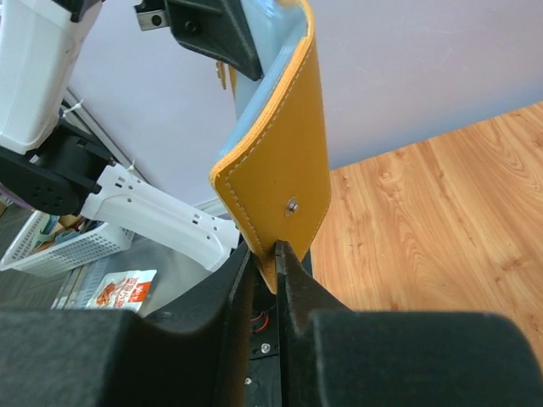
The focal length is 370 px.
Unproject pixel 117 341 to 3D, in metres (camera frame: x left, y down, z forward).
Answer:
(0.016, 0.014, 0.038)

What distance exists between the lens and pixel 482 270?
496 millimetres

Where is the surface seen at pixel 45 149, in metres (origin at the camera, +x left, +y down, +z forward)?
(0.249, -0.059, 0.406)

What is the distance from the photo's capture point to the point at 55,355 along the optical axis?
32 mm

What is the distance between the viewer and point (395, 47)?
0.634 m

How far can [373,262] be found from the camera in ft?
1.896

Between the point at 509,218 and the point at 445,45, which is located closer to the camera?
the point at 509,218

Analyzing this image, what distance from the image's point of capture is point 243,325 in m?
0.124

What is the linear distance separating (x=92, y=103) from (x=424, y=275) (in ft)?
2.188

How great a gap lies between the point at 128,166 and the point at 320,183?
0.701m

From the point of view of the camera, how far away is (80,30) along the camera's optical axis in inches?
12.01

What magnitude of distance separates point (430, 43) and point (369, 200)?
11.67 inches

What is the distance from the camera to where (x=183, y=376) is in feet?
0.178

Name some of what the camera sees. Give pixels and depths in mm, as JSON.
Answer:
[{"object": "card holder", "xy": [277, 178], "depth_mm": 134}]

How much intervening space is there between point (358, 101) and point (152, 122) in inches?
16.18

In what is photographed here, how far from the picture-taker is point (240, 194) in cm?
11.8

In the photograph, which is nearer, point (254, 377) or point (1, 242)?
point (254, 377)

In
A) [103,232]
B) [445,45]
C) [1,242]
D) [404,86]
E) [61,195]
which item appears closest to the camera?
[61,195]
